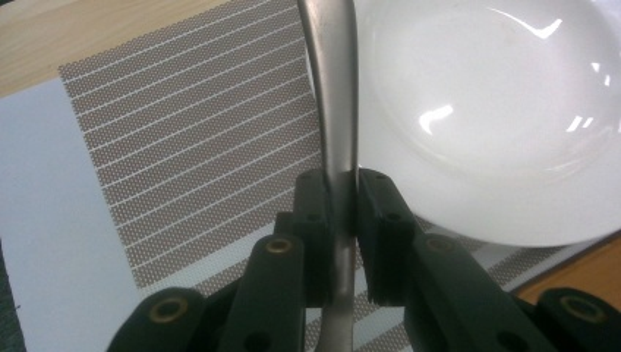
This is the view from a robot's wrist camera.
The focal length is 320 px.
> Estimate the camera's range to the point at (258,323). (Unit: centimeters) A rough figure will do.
5 cm.
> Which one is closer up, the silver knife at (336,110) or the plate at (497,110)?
The silver knife.
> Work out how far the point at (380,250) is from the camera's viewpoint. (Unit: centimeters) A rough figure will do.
7 cm.
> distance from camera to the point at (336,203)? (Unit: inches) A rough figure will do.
4 in.
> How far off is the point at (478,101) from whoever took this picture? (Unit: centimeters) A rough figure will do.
19 cm.
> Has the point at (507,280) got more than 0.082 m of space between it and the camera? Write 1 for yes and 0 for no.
1
